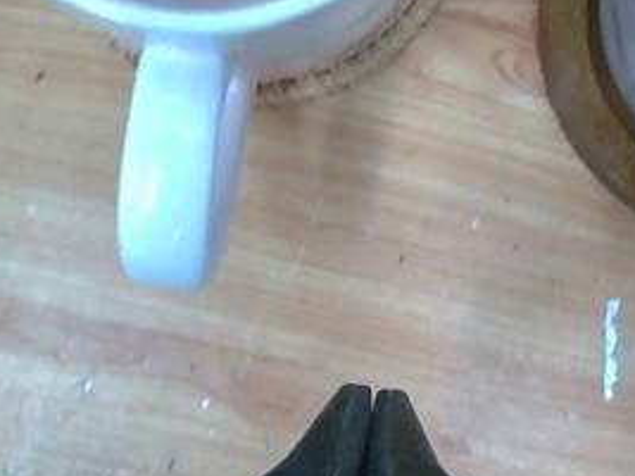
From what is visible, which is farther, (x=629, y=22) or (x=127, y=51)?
(x=127, y=51)

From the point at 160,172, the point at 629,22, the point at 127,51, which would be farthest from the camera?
the point at 127,51

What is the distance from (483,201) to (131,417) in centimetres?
10.4

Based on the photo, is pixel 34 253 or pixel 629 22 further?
pixel 34 253

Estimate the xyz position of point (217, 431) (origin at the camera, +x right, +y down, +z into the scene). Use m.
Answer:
(-0.025, 0.049, 0.235)

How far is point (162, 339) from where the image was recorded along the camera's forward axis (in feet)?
0.772

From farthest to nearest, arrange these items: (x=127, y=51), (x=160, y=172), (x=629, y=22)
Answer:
(x=127, y=51) → (x=629, y=22) → (x=160, y=172)

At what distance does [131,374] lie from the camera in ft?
0.773

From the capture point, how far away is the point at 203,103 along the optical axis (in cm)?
14.8

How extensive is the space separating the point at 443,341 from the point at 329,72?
0.237ft

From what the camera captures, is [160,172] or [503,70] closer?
[160,172]

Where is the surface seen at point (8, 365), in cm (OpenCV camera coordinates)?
(-7.6, 3.2, 23.7)

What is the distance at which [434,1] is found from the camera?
226 mm

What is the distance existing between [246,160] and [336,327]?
47 millimetres

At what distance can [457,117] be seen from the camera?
0.758 feet

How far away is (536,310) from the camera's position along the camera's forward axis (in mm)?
231

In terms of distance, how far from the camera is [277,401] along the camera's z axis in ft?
0.769

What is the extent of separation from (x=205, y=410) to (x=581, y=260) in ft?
0.336

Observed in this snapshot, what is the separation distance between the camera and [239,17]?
13.8 centimetres

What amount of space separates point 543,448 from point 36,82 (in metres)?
0.156

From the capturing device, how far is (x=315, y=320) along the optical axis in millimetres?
234

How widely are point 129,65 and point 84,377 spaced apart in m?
0.078

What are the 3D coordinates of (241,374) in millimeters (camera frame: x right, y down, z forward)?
(-19, 35, 235)
